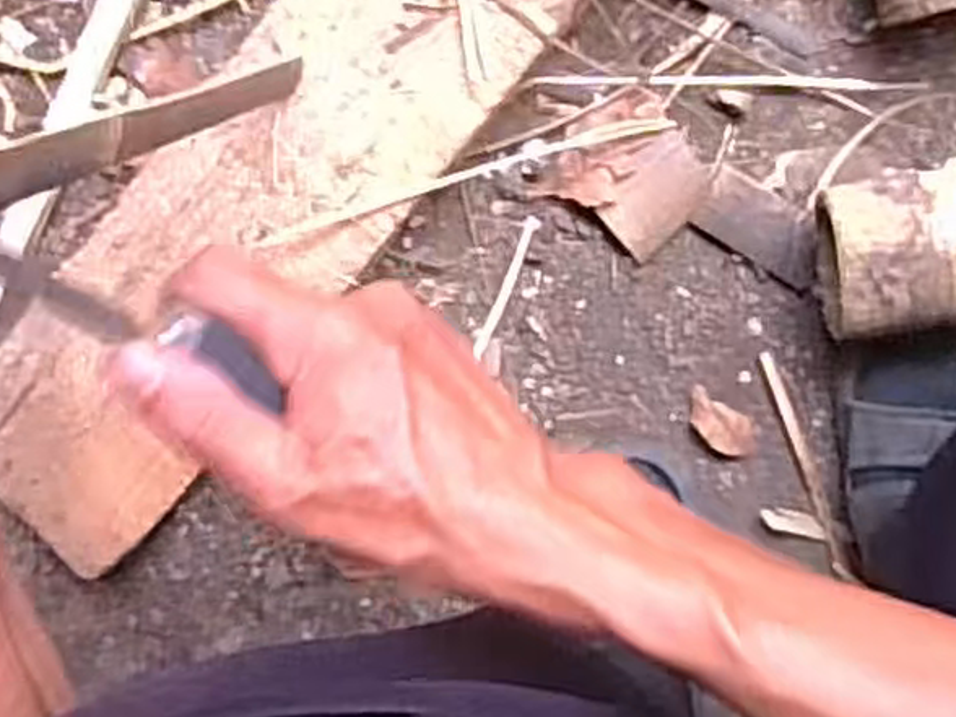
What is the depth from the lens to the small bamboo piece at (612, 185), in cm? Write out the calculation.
Edge pixels: (567, 129), (693, 215)
True size across the view ≈ 8.1 cm
Size in pixels = √((693 - 567)² + (215 - 129)²) = 153 px
Focal length ≈ 1130 px
Depth = focal length · true size / size in pixels = 1130 · 8.1 / 153 = 59.8 cm
